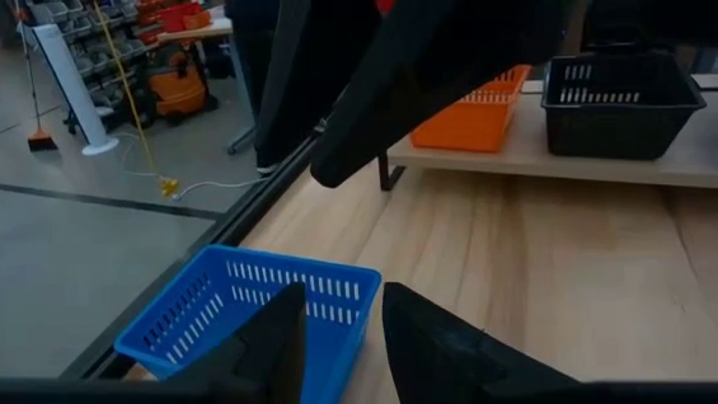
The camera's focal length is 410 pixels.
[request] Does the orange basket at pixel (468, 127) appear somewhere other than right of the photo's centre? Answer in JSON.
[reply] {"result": "no"}
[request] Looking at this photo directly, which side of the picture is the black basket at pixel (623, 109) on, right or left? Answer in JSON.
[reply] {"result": "right"}
